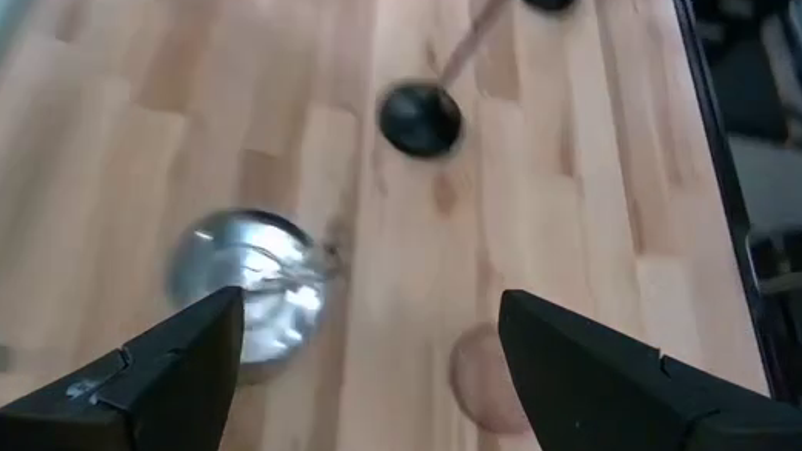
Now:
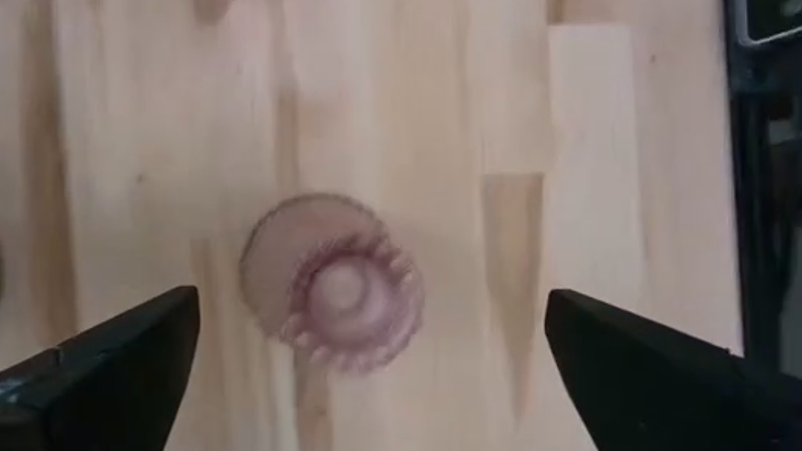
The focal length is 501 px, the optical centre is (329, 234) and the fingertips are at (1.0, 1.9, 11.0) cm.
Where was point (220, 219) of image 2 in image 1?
[439, 329]
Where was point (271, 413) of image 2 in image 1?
out of view
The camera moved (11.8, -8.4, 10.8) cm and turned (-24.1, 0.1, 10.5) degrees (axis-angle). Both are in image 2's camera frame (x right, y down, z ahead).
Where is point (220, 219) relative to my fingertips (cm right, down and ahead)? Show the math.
Match in image 1: (439, 329)
Lens distortion: small
Corrected for the turn = (439, 329) rotated by (24.1, -0.1, -10.5) degrees = (436, 94)
Disparity in x = 436 - 220 = 216 px
Pixels from centre = 436 - 329 = 107 px
Depth = (focal length * move right - pixels from centre * move ahead) / disparity = (501 * 11.8 - 107 * 10.8) / 216 = (5911.8 - 1155.6) / 216 = 4756.2 / 216 = 22.0 cm
Right of the camera = (x - centre x) * depth / focal length = (220 - 329) * 22.0 / 501 = -4.8 cm
Down from the camera = (y - centre y) * depth / focal length = (219 - 234) * 22.0 / 501 = -0.7 cm
Offset = (right, down, depth) - fingertips = (-4.8, -0.7, 22.0) - (1.0, 1.9, 11.0) = (-5.8, -2.6, 11.0) cm
Would the fingertips close on that exact spot? no
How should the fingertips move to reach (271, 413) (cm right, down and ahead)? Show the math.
Match in image 1: out of view, so can't triangulate
Depth by eye ~ 22.2 cm
Right of the camera = (x - centre x) * depth / focal length = (271 - 329) * 22.2 / 501 = -2.6 cm
Down from the camera = (y - centre y) * depth / focal length = (413 - 234) * 22.2 / 501 = 7.9 cm
Offset = (right, down, depth) - fingertips = (-2.6, 7.9, 22.2) - (1.0, 1.9, 11.0) = (-3.6, 6.0, 11.2) cm
Would the fingertips close on that exact spot? no
